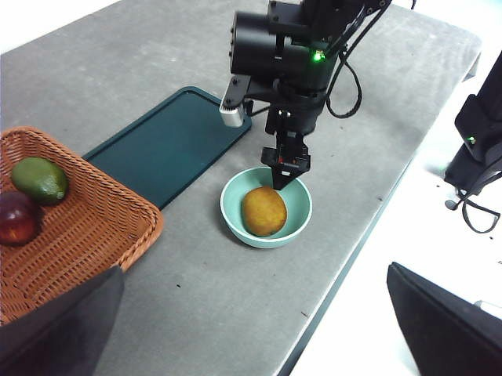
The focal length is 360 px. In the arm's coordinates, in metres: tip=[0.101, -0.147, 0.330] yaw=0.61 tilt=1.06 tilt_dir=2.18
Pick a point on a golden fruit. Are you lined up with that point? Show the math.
Golden fruit: at (263, 210)
Spot straight below the gripper: below the image
Gap right in the image ≈ 0.010 m
Gap up in the image ≈ 0.226 m
Image right, in the arm's axes = (cos(yaw), sin(yaw)) = (cos(0.61), sin(0.61)) = (0.820, 0.573)
Image up, in the arm's axes = (-sin(yaw), cos(yaw)) = (-0.573, 0.820)
Move = gap right * image right + gap up * image up = 0.010 * (0.820, 0.573) + 0.226 * (-0.573, 0.820) = (-0.121, 0.191) m
Target = tip + move = (0.101, -0.147) + (-0.121, 0.191) = (-0.020, 0.044) m
Distance to move = sqrt((-0.121)^2 + 0.191^2) = 0.226 m
Lined up (within 0.02 m)? 0.226 >= 0.02, so no
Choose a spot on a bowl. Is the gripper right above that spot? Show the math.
Bowl: at (299, 228)
Spot straight below the gripper: below the image
Gap right in the image ≈ 0.055 m
Gap up in the image ≈ 0.199 m
Image right, in the arm's axes = (cos(yaw), sin(yaw)) = (cos(0.61), sin(0.61)) = (0.820, 0.573)
Image up, in the arm's axes = (-sin(yaw), cos(yaw)) = (-0.573, 0.820)
Move = gap right * image right + gap up * image up = 0.055 * (0.820, 0.573) + 0.199 * (-0.573, 0.820) = (-0.069, 0.195) m
Target = tip + move = (0.101, -0.147) + (-0.069, 0.195) = (0.032, 0.048) m
Distance to move = sqrt((-0.069)^2 + 0.195^2) = 0.207 m
Lined up (within 0.02 m)? 0.207 >= 0.02, so no
